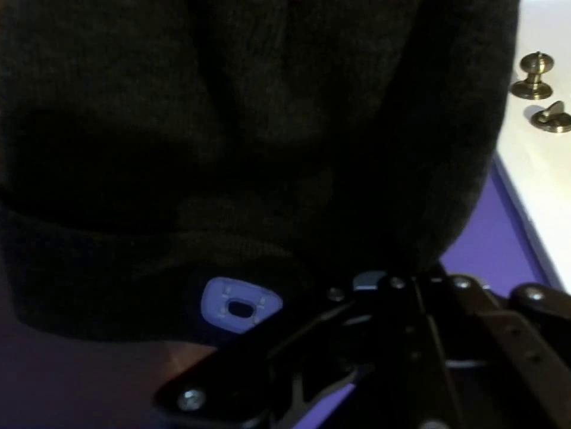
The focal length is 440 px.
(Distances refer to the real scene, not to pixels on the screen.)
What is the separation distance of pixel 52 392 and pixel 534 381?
0.327 m

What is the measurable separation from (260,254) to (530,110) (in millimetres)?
693

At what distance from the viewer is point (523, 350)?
0.285 feet

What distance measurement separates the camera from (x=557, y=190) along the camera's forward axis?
53.2 centimetres

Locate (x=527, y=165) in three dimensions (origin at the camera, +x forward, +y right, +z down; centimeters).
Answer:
(57.1, 33.1, -6.7)

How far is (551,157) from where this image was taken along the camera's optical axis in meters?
0.585

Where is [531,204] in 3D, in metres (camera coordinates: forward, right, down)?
(0.516, 0.304, -0.012)

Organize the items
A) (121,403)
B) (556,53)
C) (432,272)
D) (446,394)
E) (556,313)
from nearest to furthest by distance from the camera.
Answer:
(446,394), (556,313), (432,272), (121,403), (556,53)

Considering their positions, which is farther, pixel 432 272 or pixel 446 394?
pixel 432 272

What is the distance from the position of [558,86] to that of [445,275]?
0.799 meters

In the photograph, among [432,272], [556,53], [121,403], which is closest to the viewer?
[432,272]

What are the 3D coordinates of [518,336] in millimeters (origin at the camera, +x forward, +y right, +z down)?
(92, 51, 27)

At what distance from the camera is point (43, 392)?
0.315 metres

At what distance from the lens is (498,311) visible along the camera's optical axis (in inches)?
4.04

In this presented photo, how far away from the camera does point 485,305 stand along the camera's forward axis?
0.112m

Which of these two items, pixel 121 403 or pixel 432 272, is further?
pixel 121 403

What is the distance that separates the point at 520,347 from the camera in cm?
8.8

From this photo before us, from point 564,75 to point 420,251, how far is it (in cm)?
84.6

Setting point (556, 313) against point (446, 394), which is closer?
point (446, 394)

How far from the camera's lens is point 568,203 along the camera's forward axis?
20.21 inches

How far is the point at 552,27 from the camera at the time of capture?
96.3 cm

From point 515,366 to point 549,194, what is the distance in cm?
53.4

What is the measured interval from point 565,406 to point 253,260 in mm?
102
